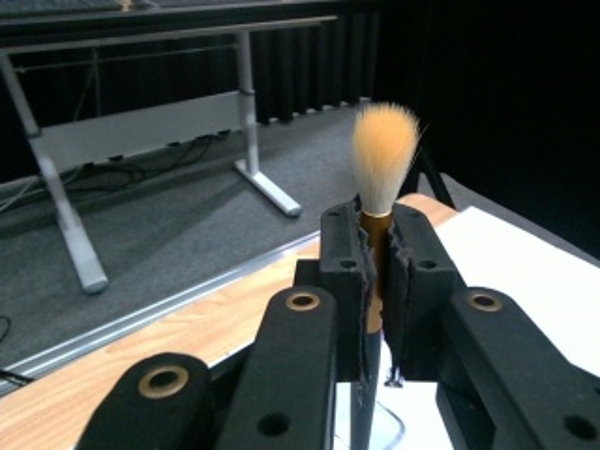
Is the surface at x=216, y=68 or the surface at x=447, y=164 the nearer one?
The surface at x=447, y=164 is closer to the camera.
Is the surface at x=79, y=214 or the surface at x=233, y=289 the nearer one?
The surface at x=233, y=289 is closer to the camera.
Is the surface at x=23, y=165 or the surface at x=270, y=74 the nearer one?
The surface at x=23, y=165 is closer to the camera.
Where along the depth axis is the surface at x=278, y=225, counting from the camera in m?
Roughly 1.62 m.
